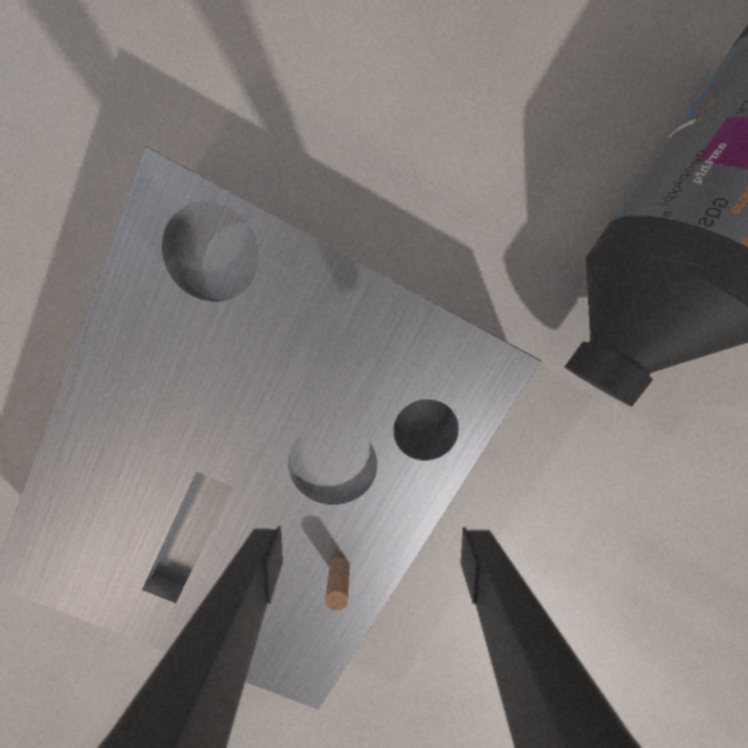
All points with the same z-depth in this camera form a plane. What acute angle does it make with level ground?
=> 14°
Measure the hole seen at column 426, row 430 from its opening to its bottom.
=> 2.9 cm
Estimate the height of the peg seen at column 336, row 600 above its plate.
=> 2.0 cm
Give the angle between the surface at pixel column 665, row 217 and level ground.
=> 59°
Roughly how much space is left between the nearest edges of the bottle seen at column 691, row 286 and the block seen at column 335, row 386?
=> 1.5 cm
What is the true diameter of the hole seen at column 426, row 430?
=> 2.7 cm
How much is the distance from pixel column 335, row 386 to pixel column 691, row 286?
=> 12.7 cm
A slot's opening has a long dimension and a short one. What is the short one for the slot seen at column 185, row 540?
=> 1.7 cm
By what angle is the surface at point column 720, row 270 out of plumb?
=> 71°
